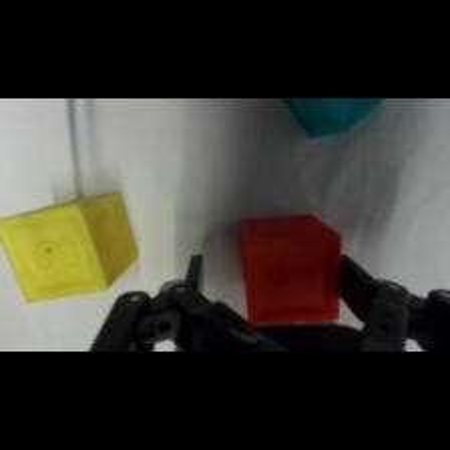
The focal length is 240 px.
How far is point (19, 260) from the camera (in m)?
0.151
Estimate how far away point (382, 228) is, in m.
0.185
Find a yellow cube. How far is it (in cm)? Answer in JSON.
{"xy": [81, 248], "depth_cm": 14.7}
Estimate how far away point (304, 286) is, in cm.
14.6
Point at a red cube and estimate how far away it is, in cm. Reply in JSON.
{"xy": [292, 264], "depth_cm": 14.3}
